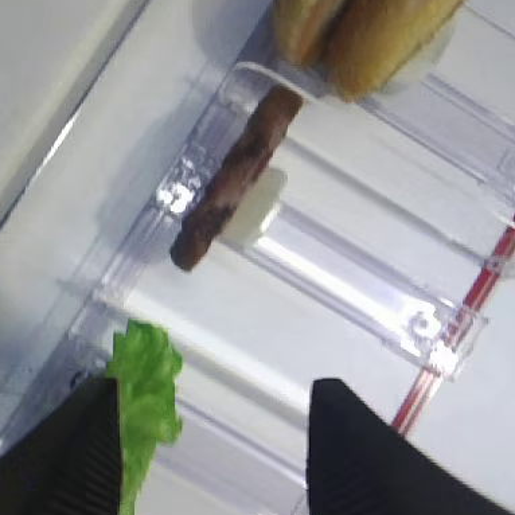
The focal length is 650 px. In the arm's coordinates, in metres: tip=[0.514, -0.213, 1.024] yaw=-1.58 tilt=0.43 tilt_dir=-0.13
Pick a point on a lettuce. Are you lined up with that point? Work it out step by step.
Lettuce: at (144, 365)
Going straight down, the gripper lands at: (189, 346)
Error right in the picture ~ -0.020 m
Error up in the picture ~ -0.003 m
Picture right, in the arm's axes = (cos(yaw), sin(yaw)) = (cos(-1.58), sin(-1.58)) = (-0.009, -1.000)
Picture up, in the arm's axes = (-sin(yaw), cos(yaw)) = (1.000, -0.009)
Move = error right * picture right + error up * picture up = -0.020 * (-0.009, -1.000) + (-0.003) * (1.000, -0.009) = (-0.003, 0.020) m
New position = tip + move = (0.514, -0.213) + (-0.003, 0.020) = (0.511, -0.193) m
Length of the move = sqrt((-0.003)**2 + 0.020**2) = 0.02022 m
Lined up (within 0.02 m)? 0.02022 >= 0.02, so no
